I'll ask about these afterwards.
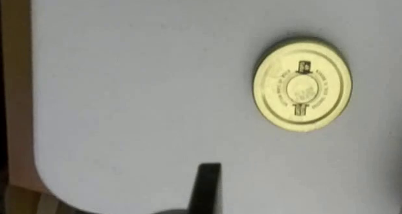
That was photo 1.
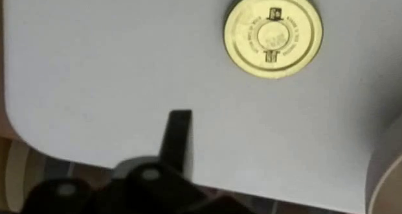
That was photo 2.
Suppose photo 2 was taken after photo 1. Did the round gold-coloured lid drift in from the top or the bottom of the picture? the bottom
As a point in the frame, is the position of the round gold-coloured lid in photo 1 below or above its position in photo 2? below
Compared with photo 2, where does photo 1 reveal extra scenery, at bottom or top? top
